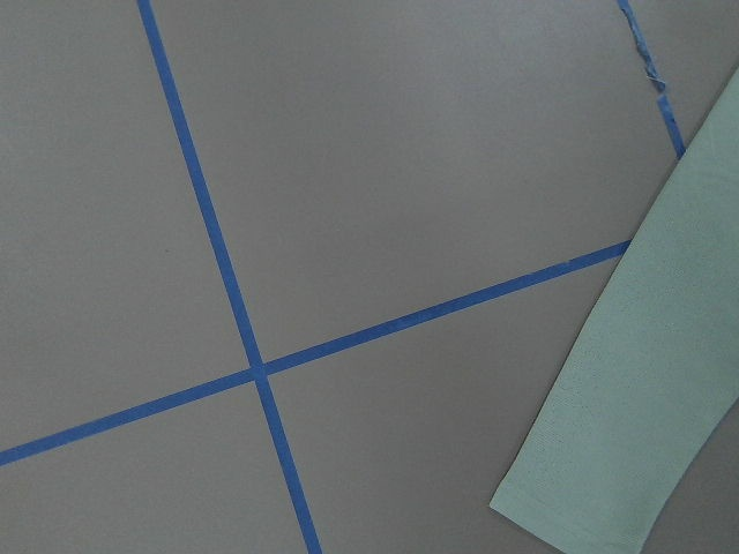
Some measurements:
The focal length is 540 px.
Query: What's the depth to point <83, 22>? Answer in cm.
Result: Its depth is about 43.3 centimetres.
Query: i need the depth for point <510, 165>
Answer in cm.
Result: Looks like 45.3 centimetres.
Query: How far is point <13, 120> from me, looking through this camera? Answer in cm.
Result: Close to 42.1 centimetres.
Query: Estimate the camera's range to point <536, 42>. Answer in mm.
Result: It's about 466 millimetres away.
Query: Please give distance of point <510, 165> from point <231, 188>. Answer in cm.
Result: It comes to 23.2 centimetres.
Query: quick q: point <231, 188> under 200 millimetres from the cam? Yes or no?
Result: no
